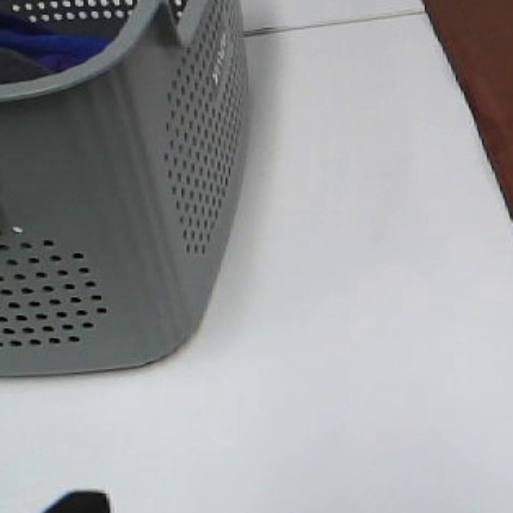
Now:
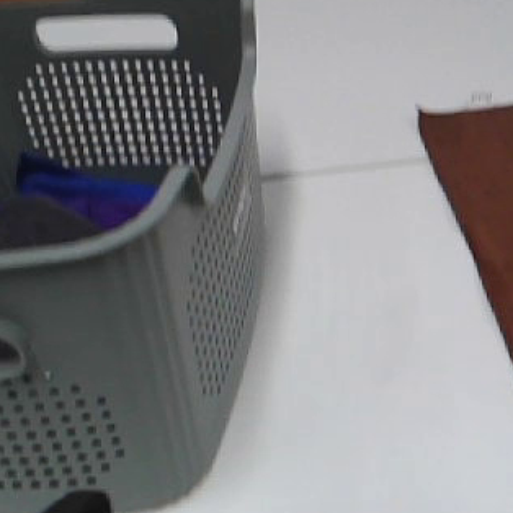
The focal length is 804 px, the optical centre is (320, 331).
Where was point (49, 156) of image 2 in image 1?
[14, 9]
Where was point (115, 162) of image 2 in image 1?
[86, 16]
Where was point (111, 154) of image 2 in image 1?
[81, 7]
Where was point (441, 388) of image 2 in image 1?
[437, 247]
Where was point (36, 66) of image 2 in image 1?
out of view
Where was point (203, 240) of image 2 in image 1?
[179, 83]
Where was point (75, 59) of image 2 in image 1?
out of view
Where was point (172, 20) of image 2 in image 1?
out of view
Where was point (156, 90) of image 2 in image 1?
out of view
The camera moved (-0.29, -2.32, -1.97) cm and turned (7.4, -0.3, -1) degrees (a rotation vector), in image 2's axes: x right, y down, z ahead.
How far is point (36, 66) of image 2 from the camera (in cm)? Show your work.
Match in image 1: out of view, so can't triangulate
Estimated depth ≈ 66.7 cm
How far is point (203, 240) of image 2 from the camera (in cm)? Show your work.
Match in image 1: (179, 83)
Lens distortion: small
Without the rotation = (179, 83) rotated by (-7.4, 0.3, 1) degrees = (191, 191)
Disparity in y = 191 − 240 = -49 px
Pixels from centre = 191 − 331 = -140 px
Depth = (focal length × move down − pixels from centre × move ahead) ÷ disparity = (804 × (-2.32) − (-140) × (-1.97)) ÷ (-49) = (-1865.28 − 275.8) ÷ (-49) = -2141.08 ÷ (-49) = 43.7 cm
